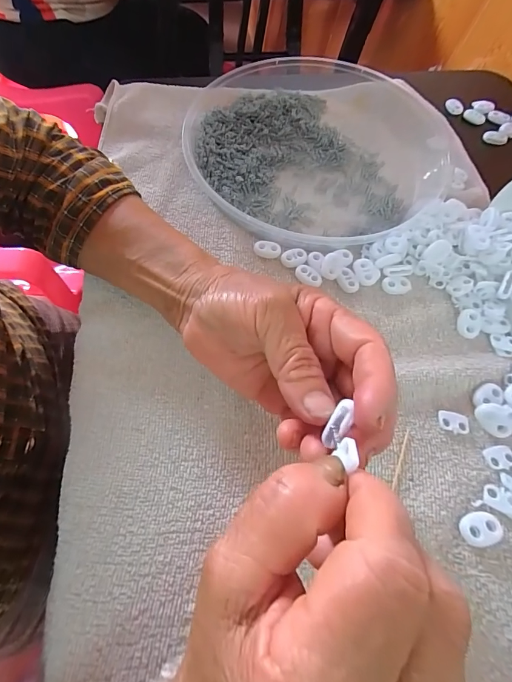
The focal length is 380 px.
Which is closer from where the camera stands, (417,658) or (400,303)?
(417,658)

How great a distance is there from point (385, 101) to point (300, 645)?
1.496 feet

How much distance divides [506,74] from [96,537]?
65.7 centimetres

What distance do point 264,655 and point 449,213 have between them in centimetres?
33.0

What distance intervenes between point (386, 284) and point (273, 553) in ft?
0.772

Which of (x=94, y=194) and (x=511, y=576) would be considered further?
(x=511, y=576)

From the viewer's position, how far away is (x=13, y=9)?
0.570 metres

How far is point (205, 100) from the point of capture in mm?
361

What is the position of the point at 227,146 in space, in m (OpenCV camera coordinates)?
(-0.028, -0.192, 0.336)

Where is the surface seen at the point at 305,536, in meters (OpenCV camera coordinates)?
(0.013, 0.057, 0.138)

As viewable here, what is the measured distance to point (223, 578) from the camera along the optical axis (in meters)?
0.137

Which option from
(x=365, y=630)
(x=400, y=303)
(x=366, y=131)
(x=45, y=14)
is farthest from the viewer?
(x=45, y=14)

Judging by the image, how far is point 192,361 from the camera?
276 millimetres

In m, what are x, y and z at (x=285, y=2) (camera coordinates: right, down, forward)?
(0.056, -0.591, 0.561)

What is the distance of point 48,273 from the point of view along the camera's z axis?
57.1 cm

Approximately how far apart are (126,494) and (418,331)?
0.233 m

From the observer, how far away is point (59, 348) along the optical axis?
425 mm

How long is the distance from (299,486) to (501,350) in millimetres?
239

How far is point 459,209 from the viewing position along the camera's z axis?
33.9 centimetres

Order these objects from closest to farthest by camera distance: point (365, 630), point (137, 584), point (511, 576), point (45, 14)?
point (365, 630), point (137, 584), point (511, 576), point (45, 14)

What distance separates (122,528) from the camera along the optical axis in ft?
0.772

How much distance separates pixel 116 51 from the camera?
699mm

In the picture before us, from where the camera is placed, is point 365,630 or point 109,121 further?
point 109,121
